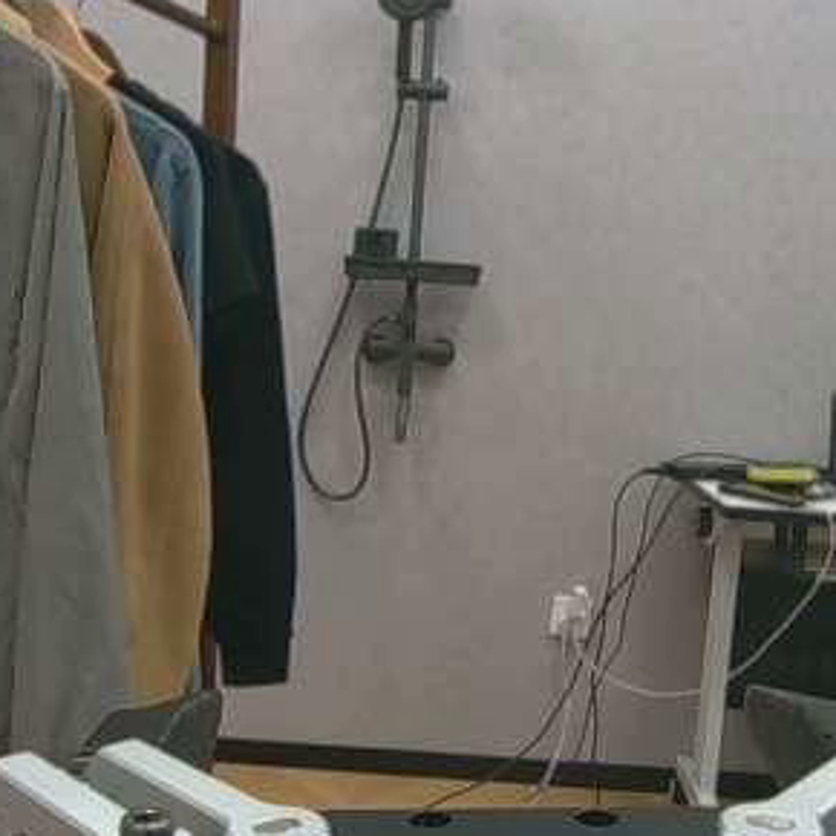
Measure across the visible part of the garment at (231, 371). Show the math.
True size ≈ 64.0 cm
Edges: (193, 124), (281, 683)
Size in pixels = sqrt((281 - 193)^2 + (683 - 124)^2) = 566 px
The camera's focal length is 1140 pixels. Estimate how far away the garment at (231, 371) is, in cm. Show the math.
Distance from the camera = focal length * true size / size in pixels = 1140 * 64.0 / 566 = 128.9 cm
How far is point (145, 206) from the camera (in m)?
1.030
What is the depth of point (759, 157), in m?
2.376
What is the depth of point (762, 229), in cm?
239.4
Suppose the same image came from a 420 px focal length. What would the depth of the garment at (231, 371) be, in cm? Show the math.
Distance from the camera = focal length * true size / size in pixels = 420 * 64.0 / 566 = 47.5 cm
